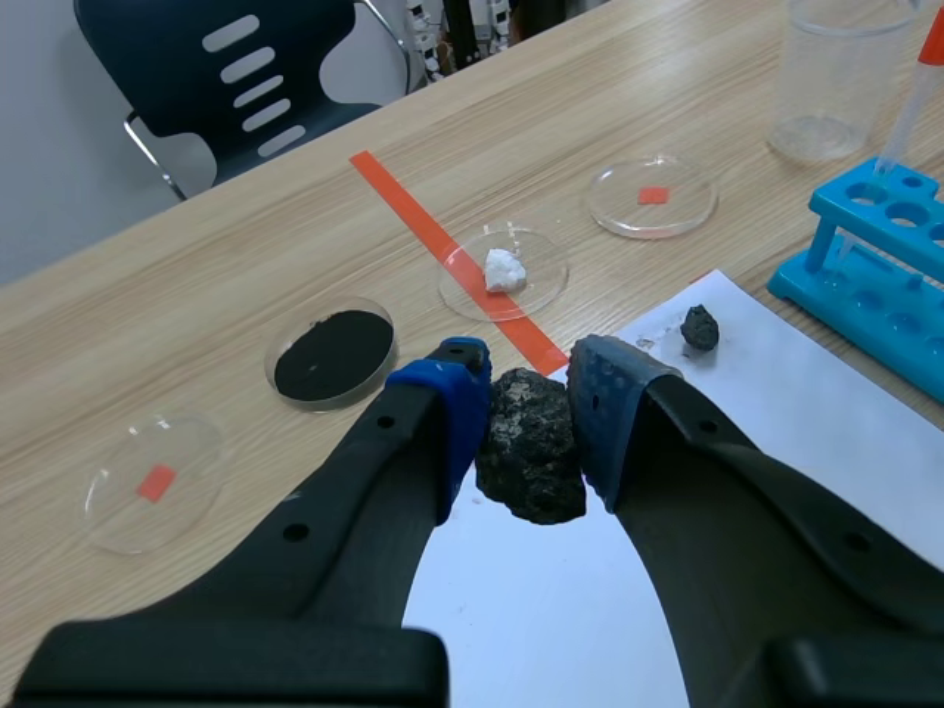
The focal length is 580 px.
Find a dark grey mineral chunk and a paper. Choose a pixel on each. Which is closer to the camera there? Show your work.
Dark grey mineral chunk: at (525, 460), depth ≈ 13.5 cm
Paper: at (546, 612), depth ≈ 26.6 cm
Comparison: 13.5 < 26.6
Answer: dark grey mineral chunk
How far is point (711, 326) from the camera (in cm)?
32.9
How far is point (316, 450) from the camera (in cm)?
34.6
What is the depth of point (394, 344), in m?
0.387
